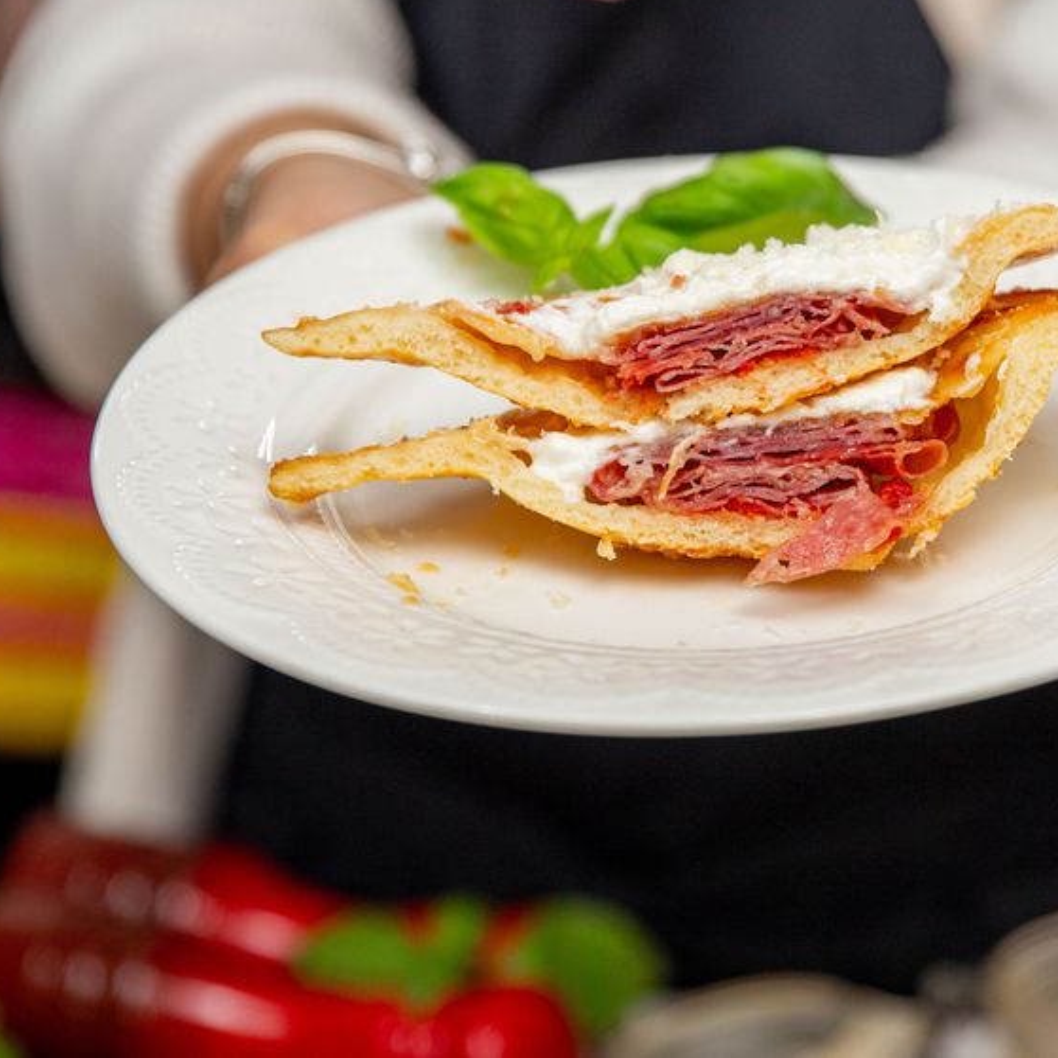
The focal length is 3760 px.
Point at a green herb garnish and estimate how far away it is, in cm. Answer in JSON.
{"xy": [653, 222], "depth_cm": 86.6}
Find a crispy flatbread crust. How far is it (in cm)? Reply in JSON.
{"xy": [754, 387], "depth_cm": 83.7}
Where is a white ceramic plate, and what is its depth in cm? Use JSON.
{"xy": [693, 634], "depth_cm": 76.7}
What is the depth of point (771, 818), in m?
1.281
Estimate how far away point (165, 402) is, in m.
0.803
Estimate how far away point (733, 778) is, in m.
1.268
